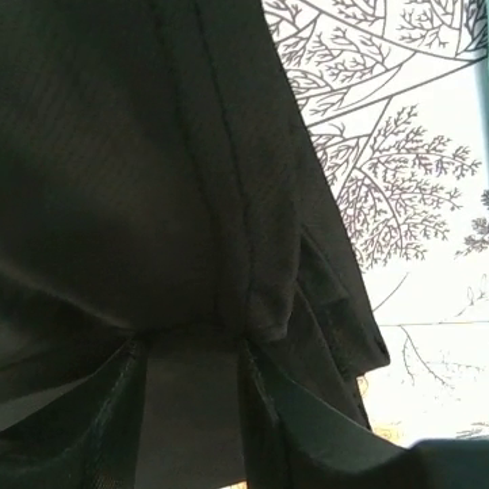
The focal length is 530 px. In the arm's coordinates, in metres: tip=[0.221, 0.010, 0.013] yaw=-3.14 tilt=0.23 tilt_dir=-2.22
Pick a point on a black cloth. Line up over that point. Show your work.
Black cloth: at (39, 157)
Where the gripper would land: (189, 341)
Error right in the picture ≈ -0.031 m
Error up in the picture ≈ 0.059 m
Picture right, in the arm's axes = (cos(yaw), sin(yaw)) = (cos(-3.14), sin(-3.14)) = (-1.000, -0.002)
Picture up, in the arm's axes = (-sin(yaw), cos(yaw)) = (0.002, -1.000)
Move = error right · picture right + error up · picture up = -0.031 · (-1.000, -0.002) + 0.059 · (0.002, -1.000) = (0.031, -0.059) m
Goal = tip + move = (0.221, 0.010) + (0.031, -0.059) = (0.252, -0.049) m
Distance to move = √(0.031² + (-0.059)²) = 0.067 m
Lined up before moving (within 0.02 m)? 0.067 ≥ 0.02, so no
